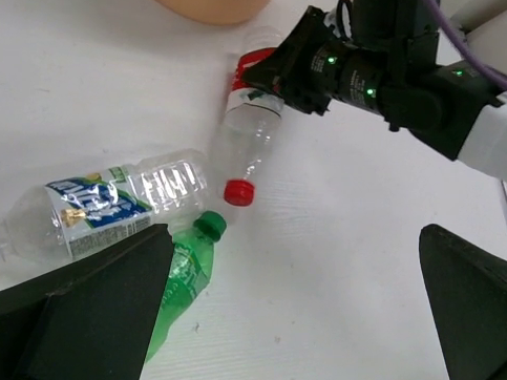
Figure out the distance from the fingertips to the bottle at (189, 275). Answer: 9.7 in
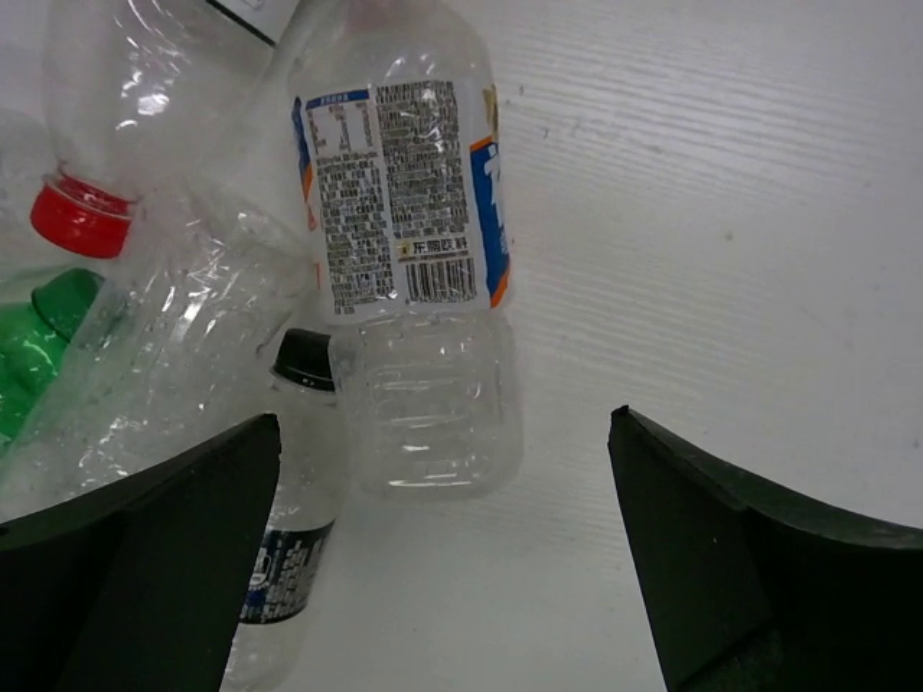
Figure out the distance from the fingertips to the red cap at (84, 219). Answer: 6.3 in
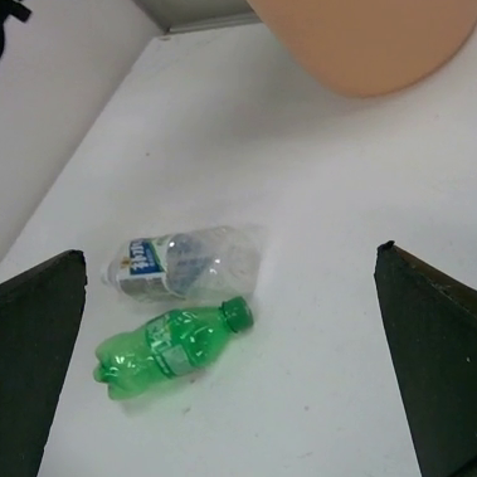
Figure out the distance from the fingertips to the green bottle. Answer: 13.1 in
